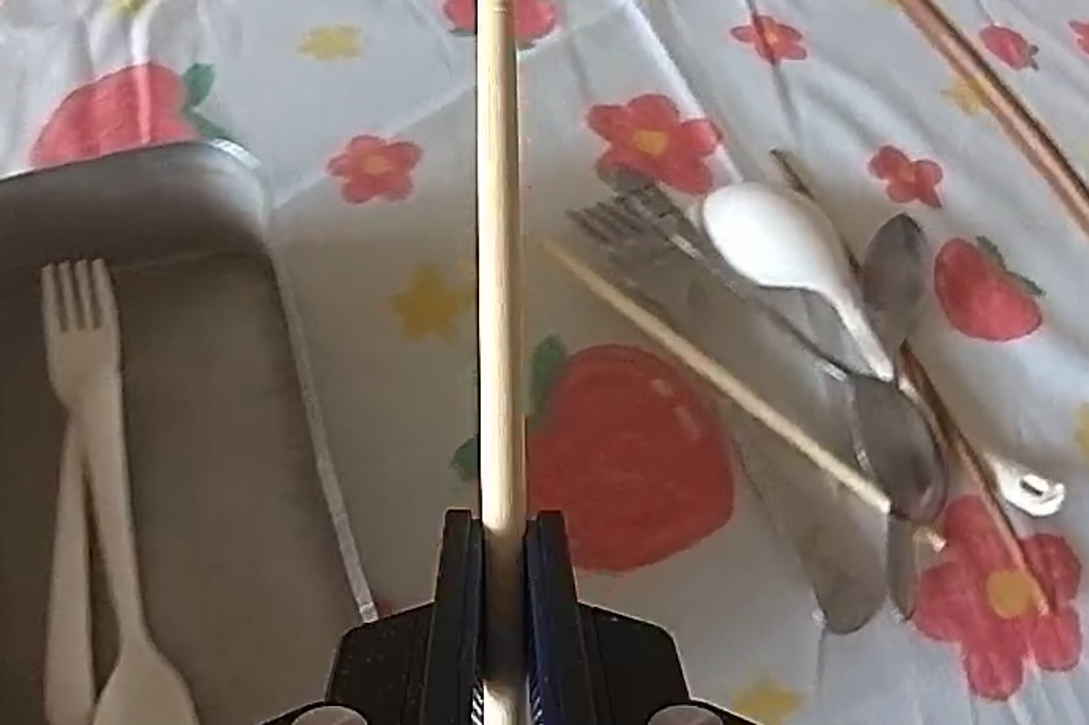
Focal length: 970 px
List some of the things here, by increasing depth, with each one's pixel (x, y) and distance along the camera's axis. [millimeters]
1. metal spoon: [903, 454], 294 mm
2. metal spoon: [894, 270], 323 mm

